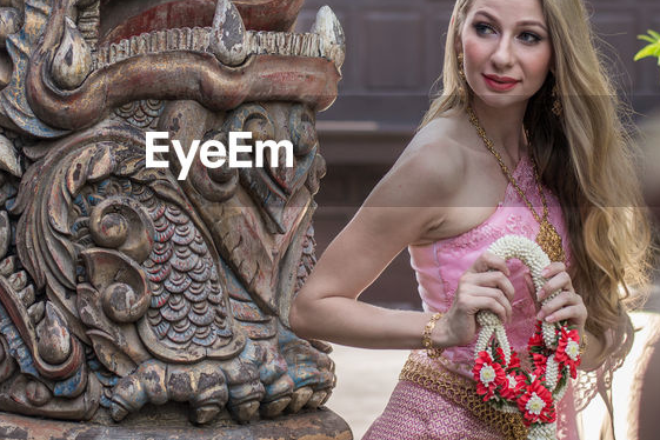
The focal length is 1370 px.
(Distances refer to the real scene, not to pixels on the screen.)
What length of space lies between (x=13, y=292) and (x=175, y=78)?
451 mm

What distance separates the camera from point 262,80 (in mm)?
2304

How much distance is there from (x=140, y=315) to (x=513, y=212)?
2.11 ft

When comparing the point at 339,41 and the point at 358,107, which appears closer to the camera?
the point at 339,41

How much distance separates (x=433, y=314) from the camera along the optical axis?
7.31 ft

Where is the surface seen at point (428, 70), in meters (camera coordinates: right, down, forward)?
(0.63, -0.95, 8.66)

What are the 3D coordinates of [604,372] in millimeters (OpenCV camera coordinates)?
(505, 280, 2535)

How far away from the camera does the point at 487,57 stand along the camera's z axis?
2.23 metres

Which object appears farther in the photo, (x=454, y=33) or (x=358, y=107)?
(x=358, y=107)

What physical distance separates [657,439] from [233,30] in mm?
2008

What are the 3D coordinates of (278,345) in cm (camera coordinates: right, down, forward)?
(-9, 22, 238)

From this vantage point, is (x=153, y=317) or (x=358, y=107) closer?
(x=153, y=317)

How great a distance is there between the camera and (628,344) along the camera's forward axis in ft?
8.01

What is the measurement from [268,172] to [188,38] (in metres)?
0.27

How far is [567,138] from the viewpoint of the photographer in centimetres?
236

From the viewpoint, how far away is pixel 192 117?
2.29m

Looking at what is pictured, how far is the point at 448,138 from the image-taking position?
2.29 meters

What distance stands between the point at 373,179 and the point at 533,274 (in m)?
6.54

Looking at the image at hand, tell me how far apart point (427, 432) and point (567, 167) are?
0.53 meters

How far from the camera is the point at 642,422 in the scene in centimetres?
32

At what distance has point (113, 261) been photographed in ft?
7.40
